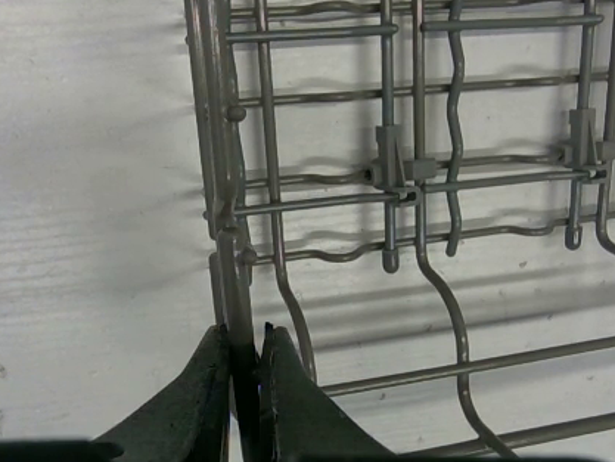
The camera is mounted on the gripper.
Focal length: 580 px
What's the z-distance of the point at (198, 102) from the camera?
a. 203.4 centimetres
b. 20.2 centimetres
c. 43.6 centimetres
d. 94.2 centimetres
b.
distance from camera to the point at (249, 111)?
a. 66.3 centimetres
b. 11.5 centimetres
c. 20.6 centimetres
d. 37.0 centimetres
c.
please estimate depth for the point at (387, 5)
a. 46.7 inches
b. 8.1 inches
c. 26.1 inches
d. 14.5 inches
b.
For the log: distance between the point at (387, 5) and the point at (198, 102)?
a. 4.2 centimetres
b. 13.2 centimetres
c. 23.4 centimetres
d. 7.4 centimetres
d.
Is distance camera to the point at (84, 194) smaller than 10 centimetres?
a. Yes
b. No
b.
